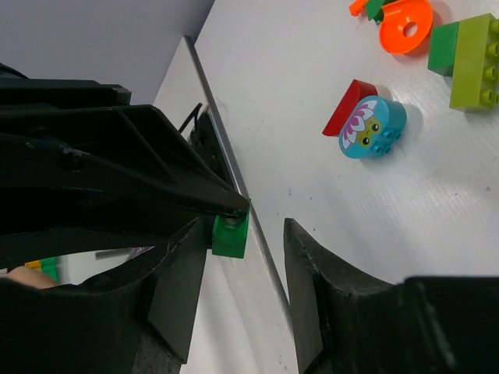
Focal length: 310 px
The approach-axis offset between the TCP and the red lego seen at (359, 89) is 18cm.
The axial distance from the jaws to the green lego seen at (477, 50) is 13cm.
Seen from the wrist camera, the green lego seen at (477, 50) is offset from the fingertips by 16cm right.
To be in line with the red lego seen at (359, 89), the fingertips should slide 10cm right.
